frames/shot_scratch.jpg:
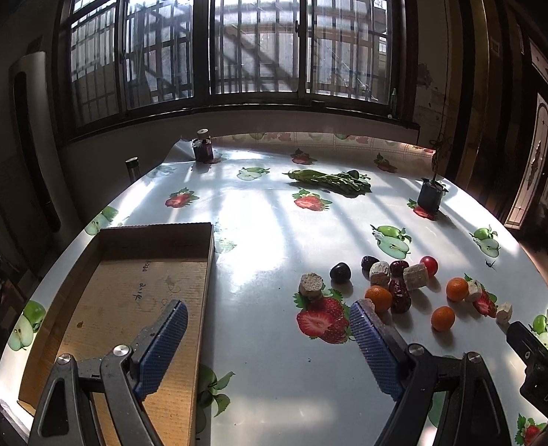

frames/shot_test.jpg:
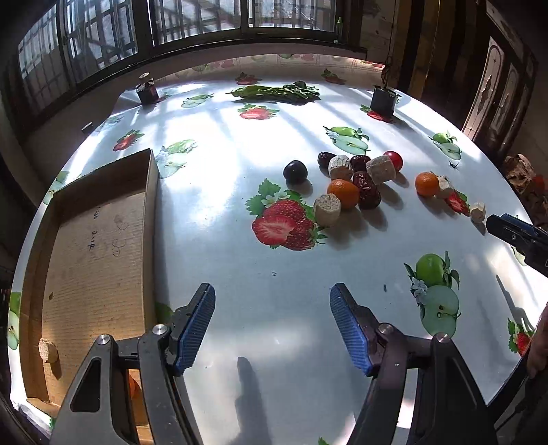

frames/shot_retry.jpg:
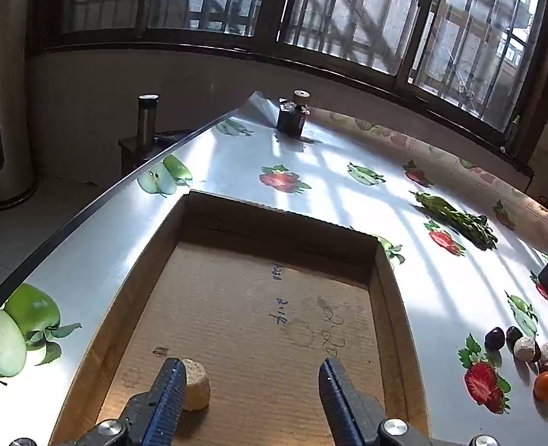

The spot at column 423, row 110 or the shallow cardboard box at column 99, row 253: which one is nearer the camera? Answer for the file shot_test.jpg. the shallow cardboard box at column 99, row 253
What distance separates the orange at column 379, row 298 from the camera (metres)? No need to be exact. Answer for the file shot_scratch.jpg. 0.22 metres
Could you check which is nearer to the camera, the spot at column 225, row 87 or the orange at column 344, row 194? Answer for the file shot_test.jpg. the orange at column 344, row 194
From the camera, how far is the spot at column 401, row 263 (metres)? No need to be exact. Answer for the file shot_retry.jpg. 0.36 metres
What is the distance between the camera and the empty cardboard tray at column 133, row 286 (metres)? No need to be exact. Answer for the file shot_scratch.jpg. 0.25 metres
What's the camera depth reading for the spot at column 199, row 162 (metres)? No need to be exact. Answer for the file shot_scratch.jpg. 0.65 metres
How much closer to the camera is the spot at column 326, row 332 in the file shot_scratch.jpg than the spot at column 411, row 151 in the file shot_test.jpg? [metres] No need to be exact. 0.08 metres
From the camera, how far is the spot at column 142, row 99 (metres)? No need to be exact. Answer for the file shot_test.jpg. 0.44 metres
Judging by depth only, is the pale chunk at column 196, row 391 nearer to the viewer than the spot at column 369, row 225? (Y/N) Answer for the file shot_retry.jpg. Y
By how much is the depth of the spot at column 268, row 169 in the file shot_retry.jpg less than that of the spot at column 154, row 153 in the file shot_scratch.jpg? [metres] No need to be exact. 0.82 metres
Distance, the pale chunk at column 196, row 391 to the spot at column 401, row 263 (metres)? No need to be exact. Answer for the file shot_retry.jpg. 0.29 metres
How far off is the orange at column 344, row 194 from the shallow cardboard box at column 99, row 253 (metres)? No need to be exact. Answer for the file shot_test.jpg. 0.26 metres
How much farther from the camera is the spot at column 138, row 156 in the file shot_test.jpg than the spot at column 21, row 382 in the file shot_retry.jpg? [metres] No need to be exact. 0.08 metres
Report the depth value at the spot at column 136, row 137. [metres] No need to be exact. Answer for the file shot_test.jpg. 0.32 metres
